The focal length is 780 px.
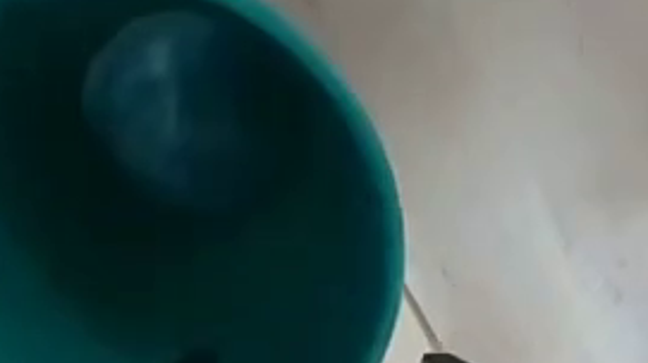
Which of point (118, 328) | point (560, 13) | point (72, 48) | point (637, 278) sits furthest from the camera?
point (637, 278)

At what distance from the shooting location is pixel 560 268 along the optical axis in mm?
212

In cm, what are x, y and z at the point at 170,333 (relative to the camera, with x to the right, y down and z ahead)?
(-2.9, 2.9, 14.4)

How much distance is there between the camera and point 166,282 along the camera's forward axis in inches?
6.37

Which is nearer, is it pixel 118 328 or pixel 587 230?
pixel 118 328

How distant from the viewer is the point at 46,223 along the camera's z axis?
0.15 metres

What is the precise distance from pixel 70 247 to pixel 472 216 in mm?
103

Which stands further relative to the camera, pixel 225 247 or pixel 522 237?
pixel 522 237

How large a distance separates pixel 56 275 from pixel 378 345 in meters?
0.07

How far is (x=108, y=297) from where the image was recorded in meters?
0.15

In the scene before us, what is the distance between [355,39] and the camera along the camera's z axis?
0.627ft

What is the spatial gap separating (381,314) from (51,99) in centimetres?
9.8

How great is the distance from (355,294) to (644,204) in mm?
125

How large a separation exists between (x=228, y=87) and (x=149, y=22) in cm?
2.3

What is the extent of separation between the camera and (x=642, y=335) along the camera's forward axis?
0.22 m

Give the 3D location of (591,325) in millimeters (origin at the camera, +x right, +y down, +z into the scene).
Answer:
(74, 40, 218)

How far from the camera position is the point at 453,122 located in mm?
199

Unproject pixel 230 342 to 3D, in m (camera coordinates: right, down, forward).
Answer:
(-0.017, 0.029, 0.137)

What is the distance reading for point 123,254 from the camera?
0.17 meters

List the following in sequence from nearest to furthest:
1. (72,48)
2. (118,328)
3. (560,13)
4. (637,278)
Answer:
(118,328), (72,48), (560,13), (637,278)

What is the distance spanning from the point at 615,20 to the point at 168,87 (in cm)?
10.7

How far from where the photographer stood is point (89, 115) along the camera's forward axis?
0.600 feet

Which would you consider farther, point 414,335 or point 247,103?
point 414,335
